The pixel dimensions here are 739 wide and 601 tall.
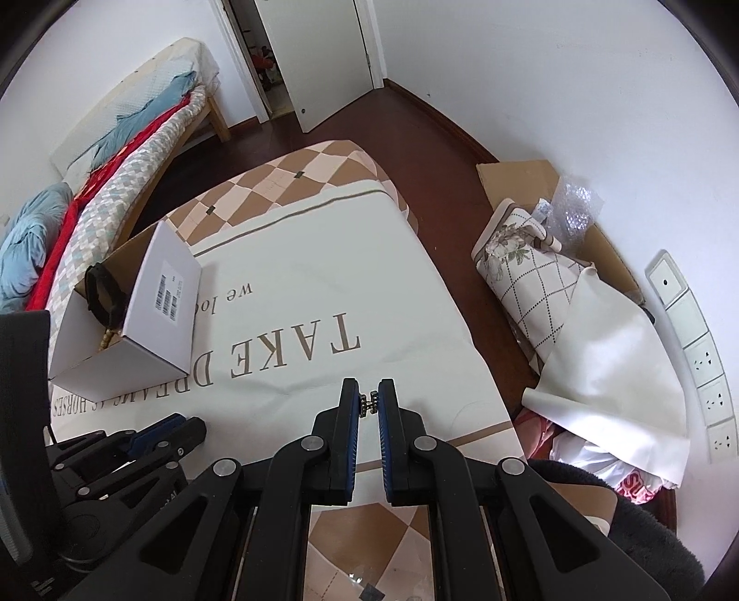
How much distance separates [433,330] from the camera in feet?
0.587

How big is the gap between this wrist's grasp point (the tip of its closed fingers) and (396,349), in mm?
53

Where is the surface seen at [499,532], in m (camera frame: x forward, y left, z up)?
(0.052, -0.034, -0.057)

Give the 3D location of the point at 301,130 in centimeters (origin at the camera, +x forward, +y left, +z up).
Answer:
(138.7, 38.5, 107.1)

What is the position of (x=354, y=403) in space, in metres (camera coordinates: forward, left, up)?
(0.104, 0.005, -0.034)

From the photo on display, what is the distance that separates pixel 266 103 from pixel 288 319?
2.179 m

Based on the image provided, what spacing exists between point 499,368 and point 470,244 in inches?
14.84

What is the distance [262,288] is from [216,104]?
208.2 cm

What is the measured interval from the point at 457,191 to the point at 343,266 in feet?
2.833

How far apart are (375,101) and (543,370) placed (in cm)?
182.7

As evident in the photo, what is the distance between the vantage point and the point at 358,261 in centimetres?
21.7

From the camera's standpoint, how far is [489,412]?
147 millimetres

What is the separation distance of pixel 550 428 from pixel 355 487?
0.497 metres

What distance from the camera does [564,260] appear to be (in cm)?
48.7

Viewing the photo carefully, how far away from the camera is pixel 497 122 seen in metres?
0.725

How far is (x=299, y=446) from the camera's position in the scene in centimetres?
7.7

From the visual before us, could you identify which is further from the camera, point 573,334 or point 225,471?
point 573,334

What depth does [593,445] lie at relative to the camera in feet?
1.105

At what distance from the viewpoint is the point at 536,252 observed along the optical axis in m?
0.475

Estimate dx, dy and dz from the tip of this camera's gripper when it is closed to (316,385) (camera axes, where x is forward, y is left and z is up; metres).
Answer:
(0.045, 0.034, -0.008)

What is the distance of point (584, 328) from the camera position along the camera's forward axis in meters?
0.382

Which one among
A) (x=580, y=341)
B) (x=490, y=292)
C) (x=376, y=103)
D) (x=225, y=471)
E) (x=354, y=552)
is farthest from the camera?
(x=376, y=103)

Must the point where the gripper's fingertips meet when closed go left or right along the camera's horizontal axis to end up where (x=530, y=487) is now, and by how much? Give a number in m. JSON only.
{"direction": "right", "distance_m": 0.042}

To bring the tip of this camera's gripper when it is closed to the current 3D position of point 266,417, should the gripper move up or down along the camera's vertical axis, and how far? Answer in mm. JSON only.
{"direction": "down", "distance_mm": 30}

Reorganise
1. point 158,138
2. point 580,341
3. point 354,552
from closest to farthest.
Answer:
point 354,552
point 580,341
point 158,138

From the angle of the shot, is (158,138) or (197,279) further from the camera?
(158,138)

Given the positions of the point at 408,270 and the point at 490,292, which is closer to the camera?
the point at 408,270
